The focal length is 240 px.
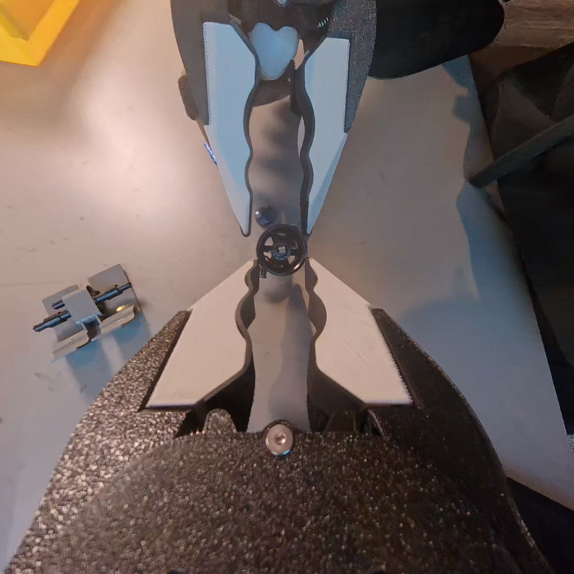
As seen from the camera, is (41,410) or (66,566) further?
(41,410)

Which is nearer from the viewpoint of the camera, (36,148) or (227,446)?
(227,446)

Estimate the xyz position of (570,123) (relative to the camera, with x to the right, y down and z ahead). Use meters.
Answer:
(0.168, -0.097, 0.143)

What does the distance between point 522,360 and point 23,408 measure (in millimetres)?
335

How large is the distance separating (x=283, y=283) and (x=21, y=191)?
0.745 feet

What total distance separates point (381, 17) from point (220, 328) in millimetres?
334

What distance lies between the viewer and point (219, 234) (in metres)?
0.191

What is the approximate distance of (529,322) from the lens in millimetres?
177

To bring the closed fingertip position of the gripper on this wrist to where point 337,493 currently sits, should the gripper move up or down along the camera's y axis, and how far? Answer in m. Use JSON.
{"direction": "down", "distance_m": 0.052}

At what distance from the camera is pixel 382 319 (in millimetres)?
91

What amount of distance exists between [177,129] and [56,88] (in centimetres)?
12.8

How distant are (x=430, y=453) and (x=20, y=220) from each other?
29.1 cm

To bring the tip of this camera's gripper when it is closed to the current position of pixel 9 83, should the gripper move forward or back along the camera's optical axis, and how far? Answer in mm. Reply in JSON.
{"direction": "forward", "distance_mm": 75}

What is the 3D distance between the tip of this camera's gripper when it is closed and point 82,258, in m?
0.158

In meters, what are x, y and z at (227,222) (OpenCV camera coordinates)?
(-0.048, -0.052, 0.194)

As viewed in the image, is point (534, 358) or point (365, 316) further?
point (534, 358)

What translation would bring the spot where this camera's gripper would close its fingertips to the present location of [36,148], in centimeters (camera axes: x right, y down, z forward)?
(-21.7, -10.6, 5.6)

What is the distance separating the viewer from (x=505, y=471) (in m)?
0.150

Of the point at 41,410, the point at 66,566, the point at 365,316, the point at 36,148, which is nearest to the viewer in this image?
the point at 66,566

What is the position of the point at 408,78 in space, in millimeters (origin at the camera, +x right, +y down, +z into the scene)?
(123, -210, 243)

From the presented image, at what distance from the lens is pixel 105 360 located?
16.3 cm

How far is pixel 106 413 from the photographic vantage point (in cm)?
6.0

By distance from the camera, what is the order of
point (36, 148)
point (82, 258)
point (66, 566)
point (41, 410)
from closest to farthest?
point (66, 566) → point (41, 410) → point (82, 258) → point (36, 148)

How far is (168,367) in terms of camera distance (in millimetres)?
72

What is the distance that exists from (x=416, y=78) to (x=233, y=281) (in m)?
0.290

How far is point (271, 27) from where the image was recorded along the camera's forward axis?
5.01 inches

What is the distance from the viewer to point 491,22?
244mm
